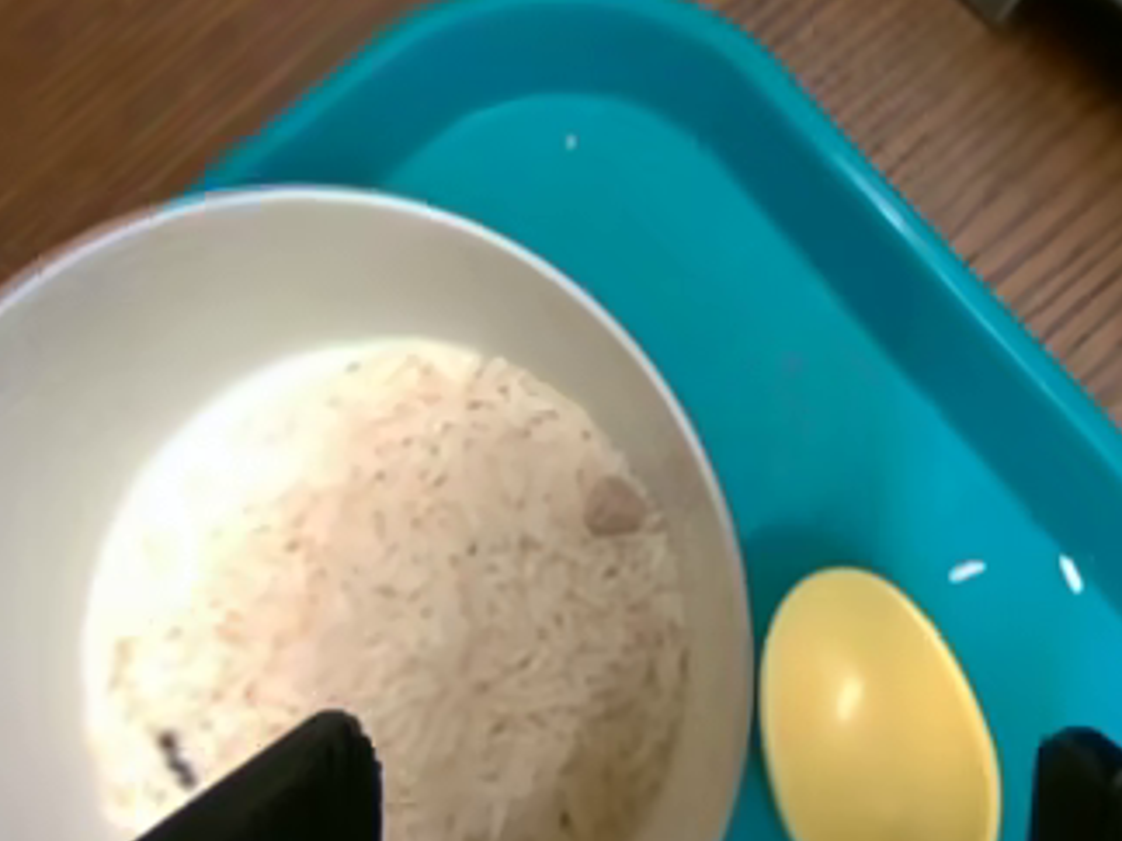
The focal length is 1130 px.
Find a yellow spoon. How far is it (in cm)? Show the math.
Location: (880, 755)
Endpoints: (769, 781), (998, 781)
Size in pixels = 998 − 769 = 229 px
Physical size ≈ 3.4 cm
Distance from the camera = focal length × physical size / size in pixels = 1130 × 3.4 / 229 = 16.8 cm
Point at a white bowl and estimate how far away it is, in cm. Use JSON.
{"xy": [290, 613], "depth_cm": 17.4}
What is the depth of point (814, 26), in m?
0.20
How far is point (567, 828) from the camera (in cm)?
16.1
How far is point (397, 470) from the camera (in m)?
0.18
